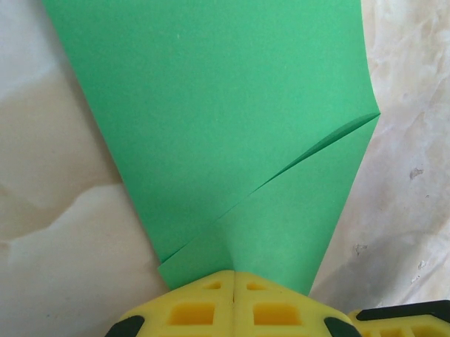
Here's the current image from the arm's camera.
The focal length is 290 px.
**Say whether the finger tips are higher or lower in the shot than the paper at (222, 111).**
lower

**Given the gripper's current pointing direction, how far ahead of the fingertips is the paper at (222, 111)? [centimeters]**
about 1.0 centimeters

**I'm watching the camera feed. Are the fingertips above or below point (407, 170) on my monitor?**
below

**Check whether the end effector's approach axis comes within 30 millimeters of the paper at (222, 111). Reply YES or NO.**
NO

